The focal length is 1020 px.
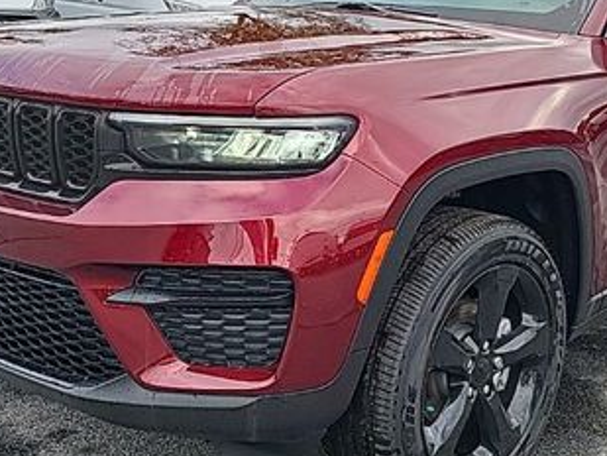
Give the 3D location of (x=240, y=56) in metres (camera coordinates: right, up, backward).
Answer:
(-0.15, 0.40, -2.41)

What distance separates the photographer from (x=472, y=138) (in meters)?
2.49

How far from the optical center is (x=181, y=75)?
224cm

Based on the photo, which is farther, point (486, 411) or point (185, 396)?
point (486, 411)

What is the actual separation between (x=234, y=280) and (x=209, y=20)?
3.91 feet

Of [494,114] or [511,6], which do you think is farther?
[511,6]

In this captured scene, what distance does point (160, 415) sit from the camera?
7.47 feet

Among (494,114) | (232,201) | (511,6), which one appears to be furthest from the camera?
(511,6)

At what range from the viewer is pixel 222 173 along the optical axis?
86.6 inches

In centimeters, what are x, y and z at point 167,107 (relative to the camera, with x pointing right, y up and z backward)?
(-29, 26, -220)

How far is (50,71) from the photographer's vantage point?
7.94 feet

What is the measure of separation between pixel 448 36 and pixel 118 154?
1.07m

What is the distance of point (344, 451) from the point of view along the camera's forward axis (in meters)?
2.54

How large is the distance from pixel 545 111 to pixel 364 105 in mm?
662

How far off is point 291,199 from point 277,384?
1.35ft

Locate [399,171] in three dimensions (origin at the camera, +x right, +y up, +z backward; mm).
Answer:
(218, 127, -2303)

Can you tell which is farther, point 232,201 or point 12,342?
point 12,342

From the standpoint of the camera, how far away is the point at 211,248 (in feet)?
7.12

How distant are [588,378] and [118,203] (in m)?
2.13

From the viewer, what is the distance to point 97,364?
239 cm

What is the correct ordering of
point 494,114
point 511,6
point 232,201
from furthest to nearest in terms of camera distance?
point 511,6
point 494,114
point 232,201

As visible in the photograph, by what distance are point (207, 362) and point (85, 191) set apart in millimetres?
465

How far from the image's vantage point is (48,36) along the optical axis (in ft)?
9.01
